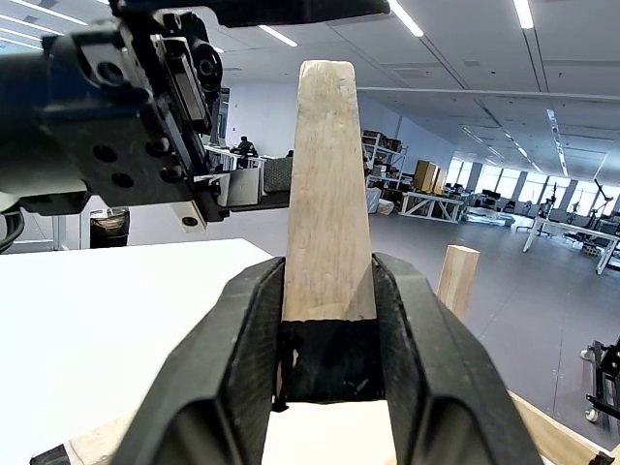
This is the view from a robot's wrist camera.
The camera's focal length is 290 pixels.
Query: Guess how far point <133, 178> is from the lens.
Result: 10.9 cm.
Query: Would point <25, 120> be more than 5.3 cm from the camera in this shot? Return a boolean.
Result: True
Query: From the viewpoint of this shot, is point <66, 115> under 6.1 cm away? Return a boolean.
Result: False
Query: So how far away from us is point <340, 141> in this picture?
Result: 11.8 cm.
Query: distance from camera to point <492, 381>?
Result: 5.5 cm.
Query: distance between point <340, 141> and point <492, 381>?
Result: 9.5 cm.
